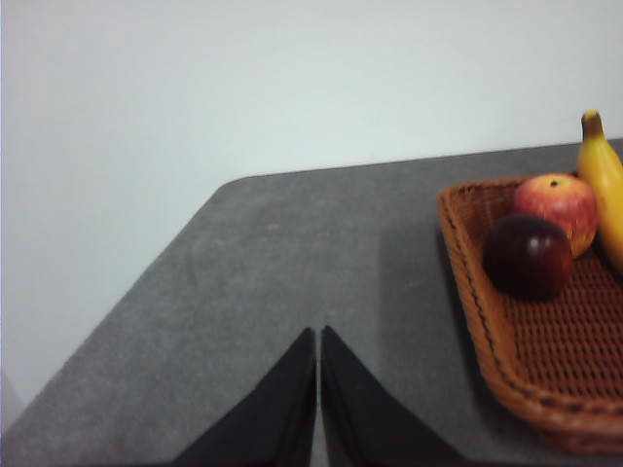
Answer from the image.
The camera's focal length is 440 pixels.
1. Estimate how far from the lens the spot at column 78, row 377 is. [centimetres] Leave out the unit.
37.0
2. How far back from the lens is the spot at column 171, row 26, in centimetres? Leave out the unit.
67.6
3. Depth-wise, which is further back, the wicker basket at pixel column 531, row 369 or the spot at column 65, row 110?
spot at column 65, row 110
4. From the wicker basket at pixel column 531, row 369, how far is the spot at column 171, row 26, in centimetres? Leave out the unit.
66.6
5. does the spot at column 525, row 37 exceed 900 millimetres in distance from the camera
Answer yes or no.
no
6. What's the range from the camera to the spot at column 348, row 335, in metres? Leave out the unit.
0.366
